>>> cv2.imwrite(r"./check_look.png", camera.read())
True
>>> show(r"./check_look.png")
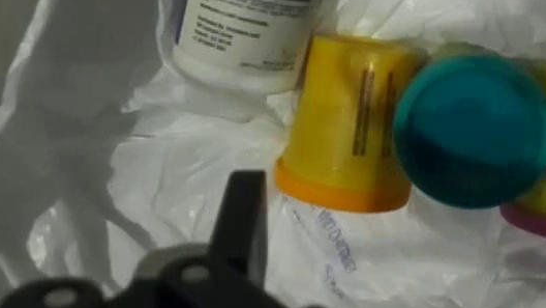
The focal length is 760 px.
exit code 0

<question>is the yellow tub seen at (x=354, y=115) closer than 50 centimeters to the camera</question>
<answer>Yes.</answer>
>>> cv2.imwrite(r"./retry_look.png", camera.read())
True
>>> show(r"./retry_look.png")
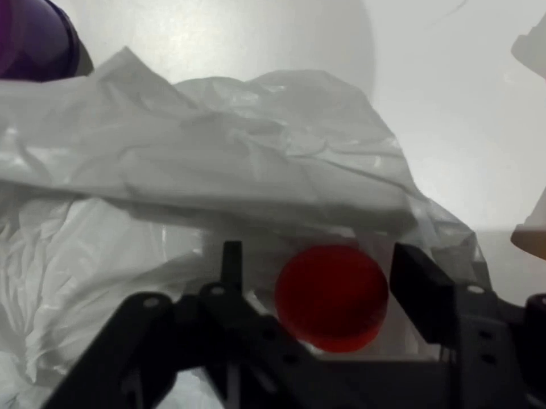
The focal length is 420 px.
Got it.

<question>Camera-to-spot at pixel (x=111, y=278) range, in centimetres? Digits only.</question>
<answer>18.4</answer>
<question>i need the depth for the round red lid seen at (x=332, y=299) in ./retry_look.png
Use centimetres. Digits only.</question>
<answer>16.0</answer>
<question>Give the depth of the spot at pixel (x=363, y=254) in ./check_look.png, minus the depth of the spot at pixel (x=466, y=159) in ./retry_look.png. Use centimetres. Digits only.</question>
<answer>11.7</answer>
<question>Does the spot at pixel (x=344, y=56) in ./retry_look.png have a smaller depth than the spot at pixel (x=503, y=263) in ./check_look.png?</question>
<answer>Yes.</answer>
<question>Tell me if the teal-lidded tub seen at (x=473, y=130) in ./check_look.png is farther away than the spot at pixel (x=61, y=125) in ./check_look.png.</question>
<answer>No.</answer>
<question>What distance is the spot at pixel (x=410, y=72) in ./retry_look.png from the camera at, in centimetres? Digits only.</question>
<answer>18.7</answer>
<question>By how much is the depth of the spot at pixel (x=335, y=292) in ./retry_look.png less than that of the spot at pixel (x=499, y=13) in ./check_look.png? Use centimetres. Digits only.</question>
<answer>10.9</answer>
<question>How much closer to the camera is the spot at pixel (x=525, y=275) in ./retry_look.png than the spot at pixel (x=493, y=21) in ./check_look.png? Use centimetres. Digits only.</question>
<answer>6.8</answer>
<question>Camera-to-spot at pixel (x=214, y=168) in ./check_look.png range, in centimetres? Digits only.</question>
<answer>30.7</answer>
